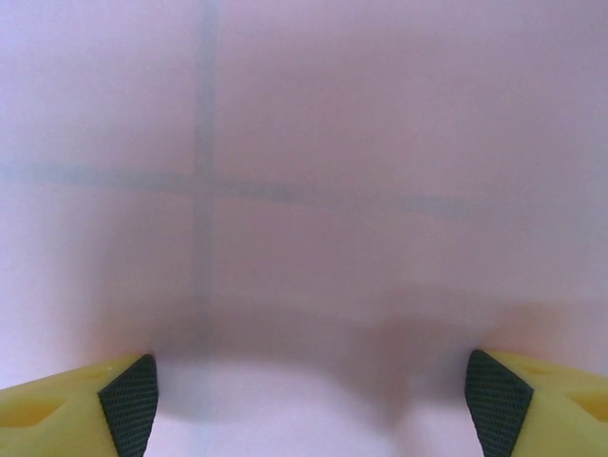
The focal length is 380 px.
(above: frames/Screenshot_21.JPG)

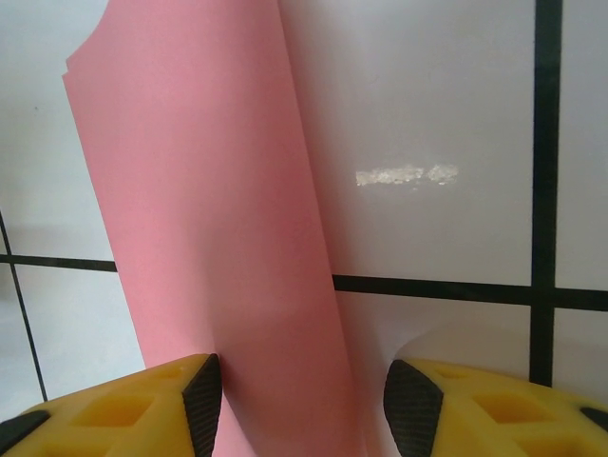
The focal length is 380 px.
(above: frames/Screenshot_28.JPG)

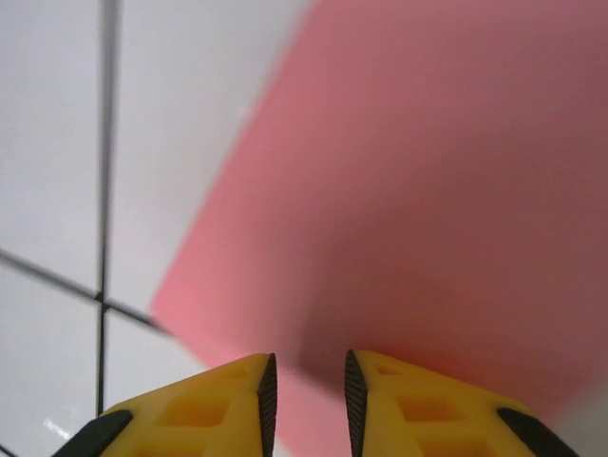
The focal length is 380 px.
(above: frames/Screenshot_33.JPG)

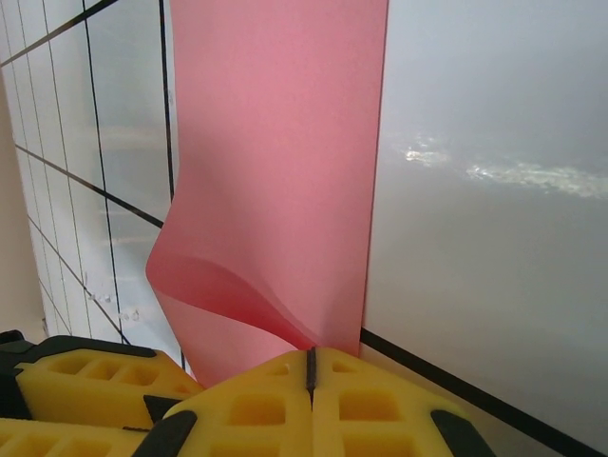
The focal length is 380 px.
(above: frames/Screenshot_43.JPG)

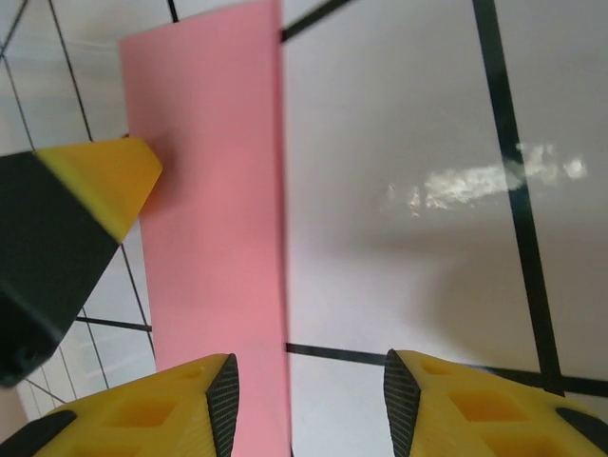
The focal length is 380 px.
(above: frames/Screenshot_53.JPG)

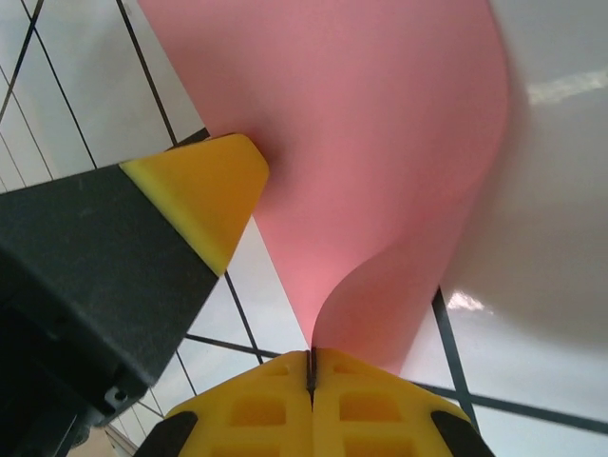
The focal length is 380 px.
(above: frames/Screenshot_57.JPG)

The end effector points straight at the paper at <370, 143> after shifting 1.5cm to the right and 4.9cm up.
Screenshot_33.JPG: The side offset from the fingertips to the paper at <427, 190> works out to 2.5cm to the right.
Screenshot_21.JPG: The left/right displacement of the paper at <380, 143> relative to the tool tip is 1.4cm to the right.
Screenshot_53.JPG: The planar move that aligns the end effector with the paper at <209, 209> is 4.0cm to the left and 1.3cm up.
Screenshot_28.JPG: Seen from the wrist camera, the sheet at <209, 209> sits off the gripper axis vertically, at 4.0cm up.
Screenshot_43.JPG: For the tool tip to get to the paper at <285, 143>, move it 0.7cm to the left, 4.9cm up and 3.3cm forward.
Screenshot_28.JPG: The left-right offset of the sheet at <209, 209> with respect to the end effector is 2.3cm to the left.
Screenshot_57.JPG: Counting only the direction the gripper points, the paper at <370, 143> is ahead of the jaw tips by 3.1cm.
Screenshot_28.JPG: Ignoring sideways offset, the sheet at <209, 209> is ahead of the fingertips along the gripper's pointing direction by 0.8cm.
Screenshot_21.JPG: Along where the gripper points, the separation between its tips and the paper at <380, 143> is 1.1cm.
